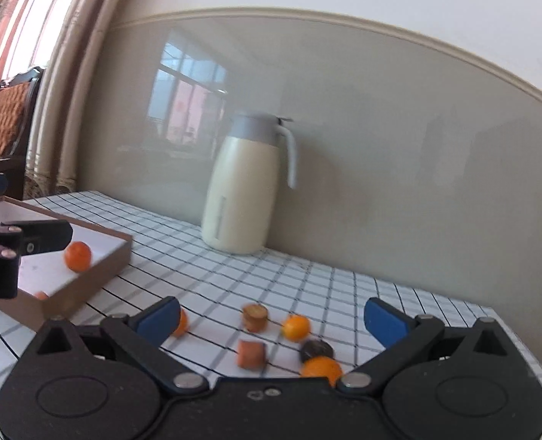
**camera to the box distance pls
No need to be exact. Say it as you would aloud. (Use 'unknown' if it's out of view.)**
thirty centimetres

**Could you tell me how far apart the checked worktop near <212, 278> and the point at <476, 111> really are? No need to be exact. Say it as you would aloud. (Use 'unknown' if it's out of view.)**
sixty-six centimetres

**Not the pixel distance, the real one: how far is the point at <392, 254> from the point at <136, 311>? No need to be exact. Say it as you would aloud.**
fifty-two centimetres

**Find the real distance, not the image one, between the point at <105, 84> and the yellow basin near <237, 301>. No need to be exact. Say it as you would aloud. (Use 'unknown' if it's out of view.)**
unknown

